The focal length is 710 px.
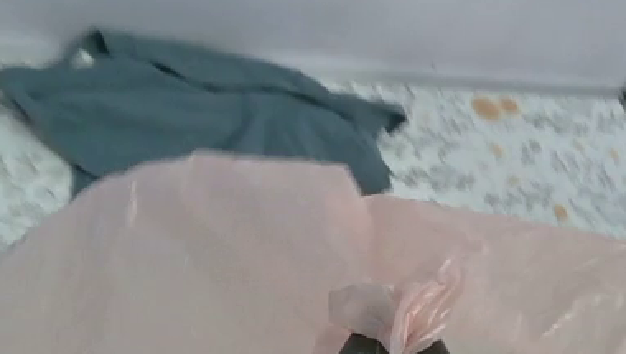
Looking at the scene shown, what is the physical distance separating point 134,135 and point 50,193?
85 mm

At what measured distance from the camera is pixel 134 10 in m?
0.709

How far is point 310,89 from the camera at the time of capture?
732 millimetres

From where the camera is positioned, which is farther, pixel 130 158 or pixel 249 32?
pixel 249 32

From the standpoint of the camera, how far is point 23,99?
633 millimetres

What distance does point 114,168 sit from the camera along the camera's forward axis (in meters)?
0.632

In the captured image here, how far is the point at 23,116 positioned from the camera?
0.653 m

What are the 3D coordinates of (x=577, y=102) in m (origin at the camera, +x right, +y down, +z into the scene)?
(0.363, -0.102, 0.940)

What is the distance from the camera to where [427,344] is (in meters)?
0.114

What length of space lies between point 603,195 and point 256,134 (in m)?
0.451

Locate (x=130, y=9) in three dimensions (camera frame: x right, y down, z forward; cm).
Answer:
(-16.8, -15.7, 70.6)

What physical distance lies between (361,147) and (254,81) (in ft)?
0.411

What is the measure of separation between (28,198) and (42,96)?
0.307 ft

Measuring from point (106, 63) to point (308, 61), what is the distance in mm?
223

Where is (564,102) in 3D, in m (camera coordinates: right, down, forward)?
(0.340, -0.100, 0.928)

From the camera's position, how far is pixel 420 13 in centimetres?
79.5

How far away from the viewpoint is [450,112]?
840mm

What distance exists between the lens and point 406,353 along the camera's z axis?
0.111 m
